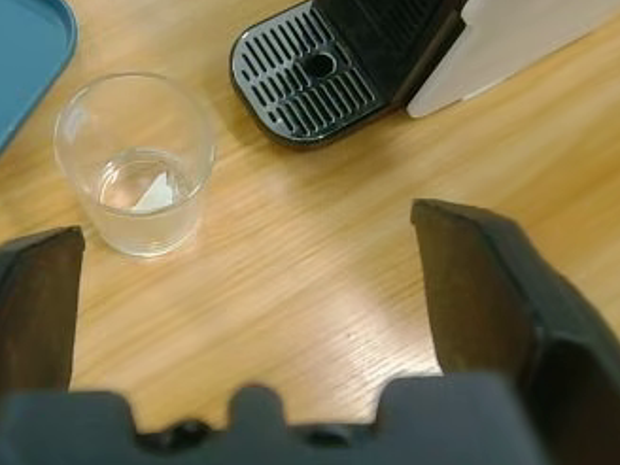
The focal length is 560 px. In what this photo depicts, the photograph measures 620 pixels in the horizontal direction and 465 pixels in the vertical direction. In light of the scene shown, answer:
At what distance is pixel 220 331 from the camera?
1.032 ft

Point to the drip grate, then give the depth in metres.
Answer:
(312,76), 0.352 metres

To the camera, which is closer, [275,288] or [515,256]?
[515,256]

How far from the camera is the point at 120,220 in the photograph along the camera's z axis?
271 mm

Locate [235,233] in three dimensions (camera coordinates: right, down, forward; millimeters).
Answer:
(-45, 1, 334)

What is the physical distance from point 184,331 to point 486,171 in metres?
0.221

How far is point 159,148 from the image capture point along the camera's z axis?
0.337 m

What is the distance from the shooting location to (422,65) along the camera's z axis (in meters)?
0.322

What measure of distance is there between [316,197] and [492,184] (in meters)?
0.117

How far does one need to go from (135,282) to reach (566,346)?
0.884 ft

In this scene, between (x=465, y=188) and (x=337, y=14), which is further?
(x=465, y=188)

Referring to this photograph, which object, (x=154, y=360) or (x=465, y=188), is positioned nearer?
(x=154, y=360)

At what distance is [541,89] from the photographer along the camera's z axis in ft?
1.360

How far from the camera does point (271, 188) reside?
0.348 meters

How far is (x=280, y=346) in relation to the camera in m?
0.320

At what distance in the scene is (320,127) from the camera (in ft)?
1.137

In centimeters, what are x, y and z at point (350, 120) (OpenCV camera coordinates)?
(2.4, -6.8, 35.2)

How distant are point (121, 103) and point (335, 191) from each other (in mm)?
138
